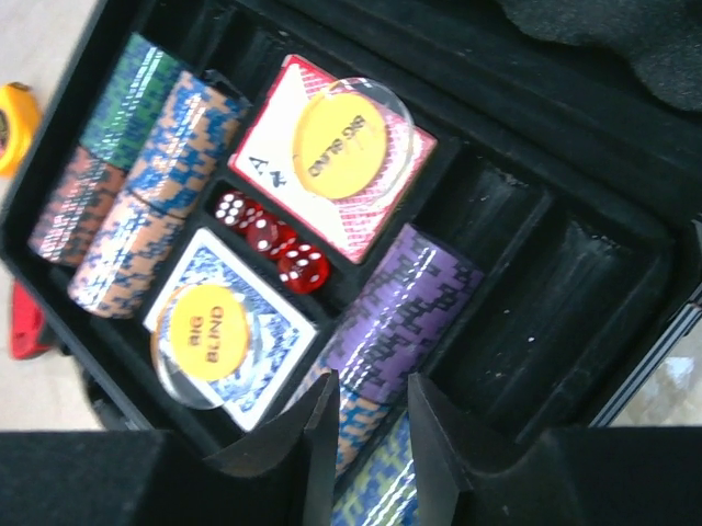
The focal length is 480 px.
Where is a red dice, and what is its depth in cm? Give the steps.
Location: (303, 265)
Edges: (287, 249), (318, 287)
Size in pixels = √((318 - 287)² + (287 - 249)²) = 49 px
True size ≈ 2.4 cm
Distance from the camera = focal length × true size / size in pixels = 480 × 2.4 / 49 = 23.5 cm
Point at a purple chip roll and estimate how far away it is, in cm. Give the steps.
Location: (416, 293)
Edges: (350, 388), (446, 249)
Size in pixels = √((446 - 350)² + (388 - 249)²) = 169 px
True size ≈ 6.8 cm
Distance from the camera = focal length × true size / size in pixels = 480 × 6.8 / 169 = 19.3 cm
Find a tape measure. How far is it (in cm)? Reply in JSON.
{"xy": [6, 123], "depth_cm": 33.4}
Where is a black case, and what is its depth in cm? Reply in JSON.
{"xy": [572, 175], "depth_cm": 16.9}
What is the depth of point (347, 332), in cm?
19.8
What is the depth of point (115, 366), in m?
0.248
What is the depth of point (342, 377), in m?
0.195
